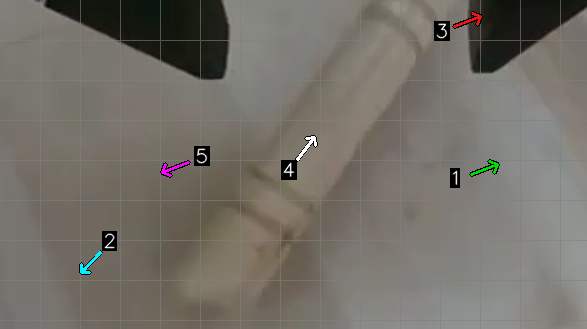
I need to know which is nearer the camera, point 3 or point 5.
point 3
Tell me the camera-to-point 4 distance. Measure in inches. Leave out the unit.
5.3
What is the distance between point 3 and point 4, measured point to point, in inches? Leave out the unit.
2.1
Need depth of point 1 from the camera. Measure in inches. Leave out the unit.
5.7
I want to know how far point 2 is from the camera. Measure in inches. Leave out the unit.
5.3
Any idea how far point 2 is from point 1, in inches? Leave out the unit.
3.7
